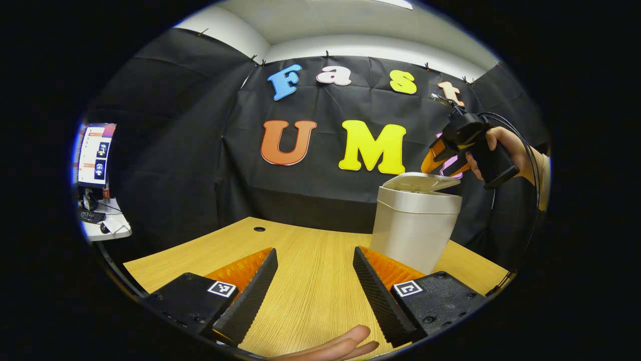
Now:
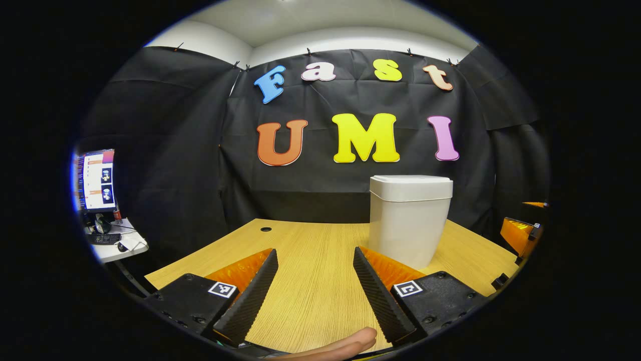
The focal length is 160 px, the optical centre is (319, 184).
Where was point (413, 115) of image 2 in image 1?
[423, 130]
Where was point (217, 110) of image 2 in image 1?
[226, 100]
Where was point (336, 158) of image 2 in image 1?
[341, 164]
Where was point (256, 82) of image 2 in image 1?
[270, 78]
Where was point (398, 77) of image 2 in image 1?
[413, 90]
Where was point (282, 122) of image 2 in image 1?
[290, 121]
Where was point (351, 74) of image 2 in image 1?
[367, 82]
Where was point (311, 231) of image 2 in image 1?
[306, 238]
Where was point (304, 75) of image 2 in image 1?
[320, 77]
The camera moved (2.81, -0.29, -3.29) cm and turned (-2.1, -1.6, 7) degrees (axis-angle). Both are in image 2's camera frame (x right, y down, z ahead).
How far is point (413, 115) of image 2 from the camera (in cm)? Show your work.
In image 1: (423, 130)
Lens distortion: too large to triangulate
Estimated depth ≈ 75.4 cm
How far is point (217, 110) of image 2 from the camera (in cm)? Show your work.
In image 1: (226, 100)
Lens distortion: too large to triangulate
Estimated depth ≈ 78.0 cm
